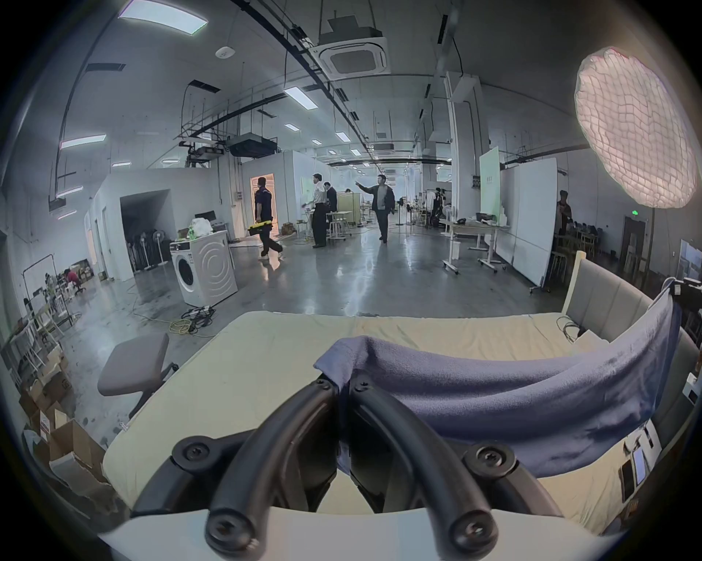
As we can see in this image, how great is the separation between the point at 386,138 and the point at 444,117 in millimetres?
2316

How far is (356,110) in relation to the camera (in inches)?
214.52

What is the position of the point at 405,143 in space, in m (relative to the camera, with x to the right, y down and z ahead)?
(1.932, -4.907, 6.165)

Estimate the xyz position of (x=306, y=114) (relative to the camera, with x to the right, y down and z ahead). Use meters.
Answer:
(-1.448, -5.427, 5.222)

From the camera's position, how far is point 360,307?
2.08m

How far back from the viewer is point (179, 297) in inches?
94.17

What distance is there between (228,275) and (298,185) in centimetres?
509.9

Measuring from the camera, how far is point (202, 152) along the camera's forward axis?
462.0 cm

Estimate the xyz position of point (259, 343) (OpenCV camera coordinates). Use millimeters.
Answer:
(-409, 281, 846)

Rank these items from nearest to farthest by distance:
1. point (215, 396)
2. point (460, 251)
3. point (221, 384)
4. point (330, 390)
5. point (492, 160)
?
point (330, 390)
point (215, 396)
point (221, 384)
point (492, 160)
point (460, 251)

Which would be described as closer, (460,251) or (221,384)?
(221,384)

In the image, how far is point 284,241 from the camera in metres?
5.76

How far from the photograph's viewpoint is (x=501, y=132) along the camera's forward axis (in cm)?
420.2

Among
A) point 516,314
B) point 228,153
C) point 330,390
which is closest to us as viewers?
point 330,390

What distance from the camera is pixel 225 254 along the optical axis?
227.1 centimetres

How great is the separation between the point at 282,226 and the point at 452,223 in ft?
18.42

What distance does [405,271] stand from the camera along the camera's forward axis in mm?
3061

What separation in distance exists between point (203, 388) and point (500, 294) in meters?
2.87

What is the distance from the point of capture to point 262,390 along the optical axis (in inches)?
23.48

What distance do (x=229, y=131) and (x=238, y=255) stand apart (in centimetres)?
446.4

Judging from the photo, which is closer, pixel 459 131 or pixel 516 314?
pixel 516 314

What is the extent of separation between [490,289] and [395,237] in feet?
11.24

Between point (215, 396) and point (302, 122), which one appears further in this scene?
point (302, 122)
